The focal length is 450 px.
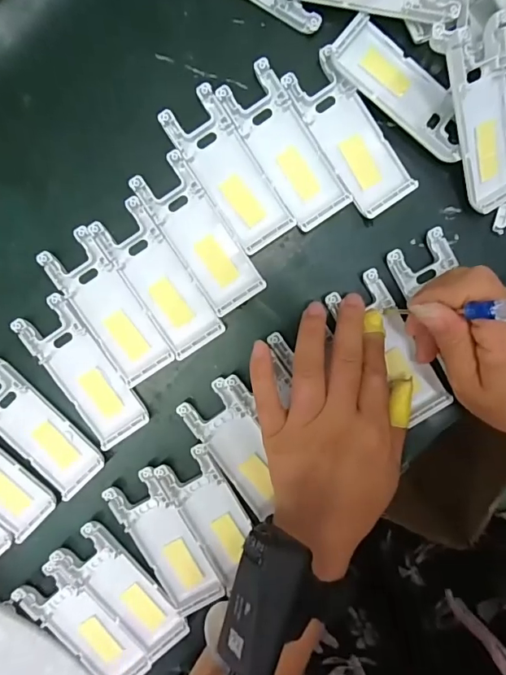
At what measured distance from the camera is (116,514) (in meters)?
0.313

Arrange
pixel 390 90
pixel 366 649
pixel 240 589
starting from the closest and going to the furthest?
pixel 240 589, pixel 390 90, pixel 366 649

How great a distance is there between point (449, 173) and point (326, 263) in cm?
10.1

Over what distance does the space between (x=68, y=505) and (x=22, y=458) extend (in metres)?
0.046

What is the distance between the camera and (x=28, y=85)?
292 millimetres

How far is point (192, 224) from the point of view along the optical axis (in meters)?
0.305

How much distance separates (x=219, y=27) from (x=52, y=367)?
25.1 cm

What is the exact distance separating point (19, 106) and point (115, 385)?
19.3 centimetres

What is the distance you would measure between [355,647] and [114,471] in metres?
0.387

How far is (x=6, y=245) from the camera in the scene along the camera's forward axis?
0.305m

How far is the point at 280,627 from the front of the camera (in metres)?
0.228

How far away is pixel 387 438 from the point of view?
10.67 inches

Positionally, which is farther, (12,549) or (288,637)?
(12,549)

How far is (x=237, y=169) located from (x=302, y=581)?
0.832ft

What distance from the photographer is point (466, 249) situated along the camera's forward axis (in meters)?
0.308

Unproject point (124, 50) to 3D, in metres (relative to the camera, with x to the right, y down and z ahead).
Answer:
(-0.084, -0.186, 0.293)

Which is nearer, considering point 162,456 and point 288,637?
point 288,637

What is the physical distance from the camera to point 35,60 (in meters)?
0.291

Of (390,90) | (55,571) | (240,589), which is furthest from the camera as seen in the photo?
(55,571)

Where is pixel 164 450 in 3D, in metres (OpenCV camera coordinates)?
(-0.064, 0.081, 0.325)

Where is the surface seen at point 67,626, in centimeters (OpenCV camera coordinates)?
(-13.3, 20.8, 32.5)

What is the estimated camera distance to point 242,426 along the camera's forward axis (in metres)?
0.325
